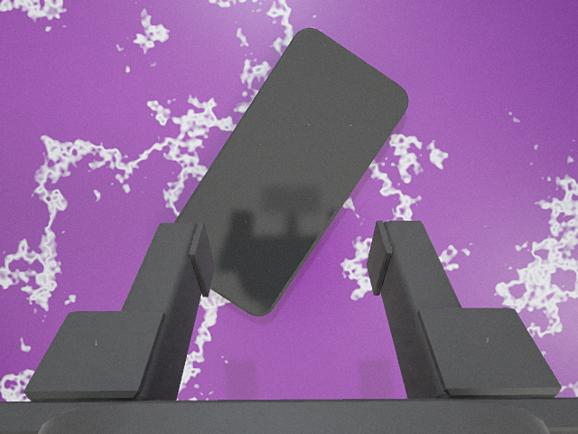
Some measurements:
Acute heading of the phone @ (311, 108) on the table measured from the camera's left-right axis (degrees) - 56 degrees
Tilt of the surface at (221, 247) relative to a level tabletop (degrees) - 0 degrees
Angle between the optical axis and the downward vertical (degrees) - 3 degrees
